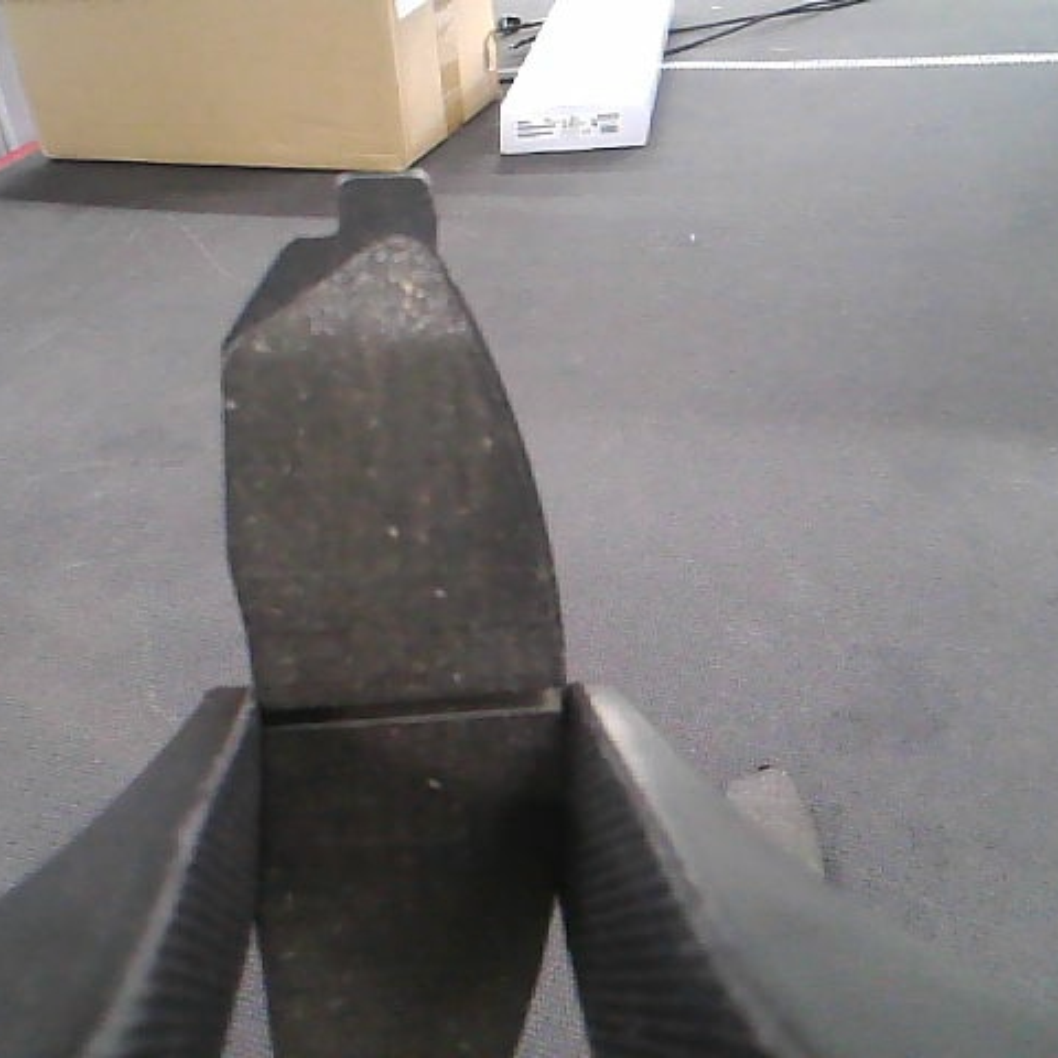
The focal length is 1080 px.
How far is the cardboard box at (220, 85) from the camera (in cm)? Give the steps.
True size ≈ 51.0 cm
Edge pixels: (25, 85), (497, 85)
Size in pixels = 497 - 25 = 472 px
Distance = focal length × true size / size in pixels = 1080 × 51.0 / 472 = 116.7 cm
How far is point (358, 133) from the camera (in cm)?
104.7
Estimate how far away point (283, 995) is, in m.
0.126
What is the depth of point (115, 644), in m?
0.524
